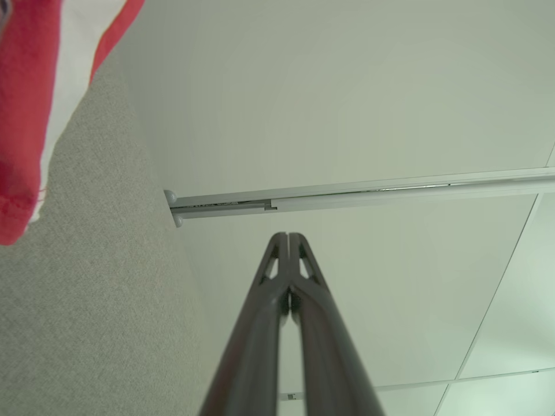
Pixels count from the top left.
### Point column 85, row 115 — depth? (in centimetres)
Approximately 22.2 cm.

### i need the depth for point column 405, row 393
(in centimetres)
Approximately 113.8 cm.

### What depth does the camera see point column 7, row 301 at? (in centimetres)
Approximately 15.1 cm.

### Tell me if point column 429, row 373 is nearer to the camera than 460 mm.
No.

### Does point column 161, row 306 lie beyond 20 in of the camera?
No.

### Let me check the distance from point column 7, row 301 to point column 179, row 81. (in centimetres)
Approximately 55.2 cm.

